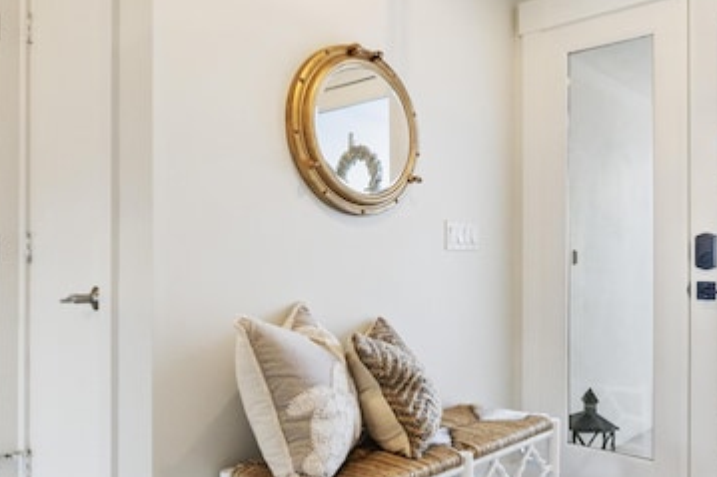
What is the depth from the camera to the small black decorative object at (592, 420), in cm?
278.9
